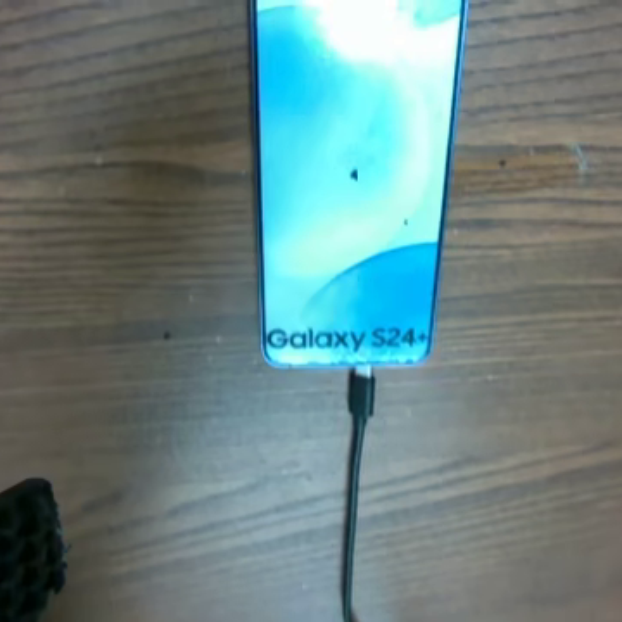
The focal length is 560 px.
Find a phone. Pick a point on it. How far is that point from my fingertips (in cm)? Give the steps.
Where the fingertips would meet: pixel (325, 511), depth ≈ 9.5 cm
Phone: pixel (355, 66), depth ≈ 20.1 cm
Ahead = object depth − fingertip depth = 20.1 − 9.5 = 10.6 cm
Right of the fingertips ≈ 0.9 cm
Down from the fingertips ≈ -12.2 cm
Distance = √(ahead² + right² + down²) = √(10.6² + 0.9² + (-12.2)²) = 16.2 cm
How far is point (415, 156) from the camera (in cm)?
21.7
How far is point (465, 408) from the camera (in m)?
0.276
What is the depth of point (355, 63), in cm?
20.1
